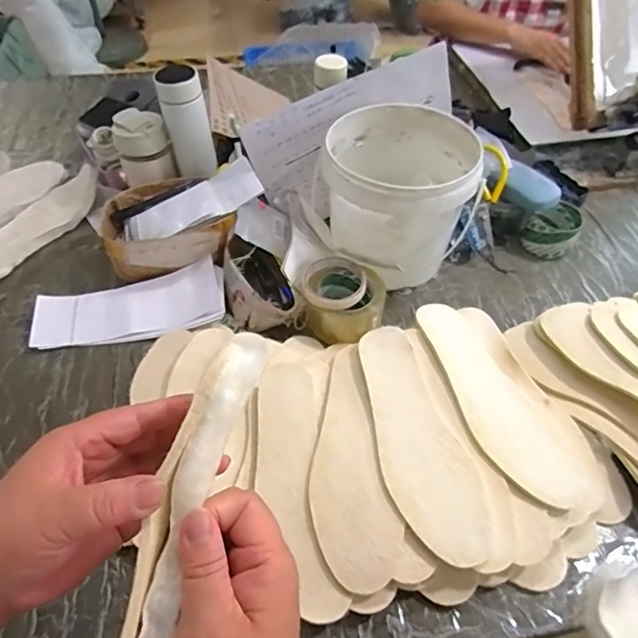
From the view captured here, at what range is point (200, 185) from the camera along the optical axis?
2.563 feet

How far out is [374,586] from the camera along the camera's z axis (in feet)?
1.549

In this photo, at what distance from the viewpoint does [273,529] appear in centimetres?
25.6

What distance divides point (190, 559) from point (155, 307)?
0.537 m

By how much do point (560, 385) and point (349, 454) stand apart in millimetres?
294

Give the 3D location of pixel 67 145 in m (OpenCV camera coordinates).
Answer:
(-0.508, -0.351, 1.011)

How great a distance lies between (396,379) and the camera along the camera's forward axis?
585 millimetres

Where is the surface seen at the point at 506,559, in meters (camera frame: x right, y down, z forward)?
(0.180, 0.230, 0.480)

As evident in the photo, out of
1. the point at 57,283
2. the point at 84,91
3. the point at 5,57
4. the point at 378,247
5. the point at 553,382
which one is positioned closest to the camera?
the point at 553,382

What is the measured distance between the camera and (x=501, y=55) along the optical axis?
1.177 m

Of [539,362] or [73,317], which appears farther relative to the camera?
[73,317]

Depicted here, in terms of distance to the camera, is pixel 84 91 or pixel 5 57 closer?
pixel 84 91

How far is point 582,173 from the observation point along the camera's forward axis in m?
0.939

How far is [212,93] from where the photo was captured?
2.971ft

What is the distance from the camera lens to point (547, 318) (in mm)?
663

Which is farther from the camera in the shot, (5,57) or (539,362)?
(5,57)

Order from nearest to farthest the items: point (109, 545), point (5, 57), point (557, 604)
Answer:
point (109, 545), point (557, 604), point (5, 57)

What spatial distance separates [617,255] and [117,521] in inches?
33.83

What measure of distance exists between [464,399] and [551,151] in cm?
62.1

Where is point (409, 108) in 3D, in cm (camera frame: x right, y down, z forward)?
(13.3, -31.0, 73.7)

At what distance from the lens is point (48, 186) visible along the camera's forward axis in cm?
89.9

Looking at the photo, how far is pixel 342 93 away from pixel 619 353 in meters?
0.505

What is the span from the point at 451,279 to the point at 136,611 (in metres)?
0.658
